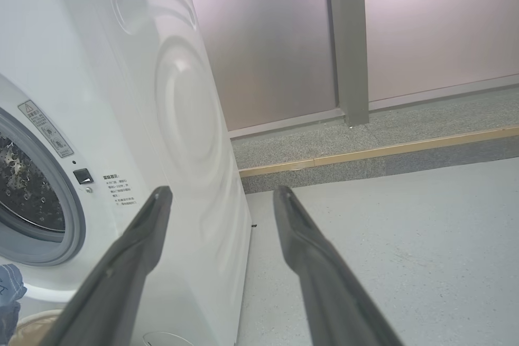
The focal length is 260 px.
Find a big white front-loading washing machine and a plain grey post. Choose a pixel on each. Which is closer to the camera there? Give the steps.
Big white front-loading washing machine: pixel (54, 112), depth ~ 29.8 cm
Plain grey post: pixel (343, 1), depth ~ 94.0 cm
Comparison: 29.8 < 94.0
Answer: big white front-loading washing machine
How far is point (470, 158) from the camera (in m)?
0.86
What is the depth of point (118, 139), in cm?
30.1
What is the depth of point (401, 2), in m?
0.99
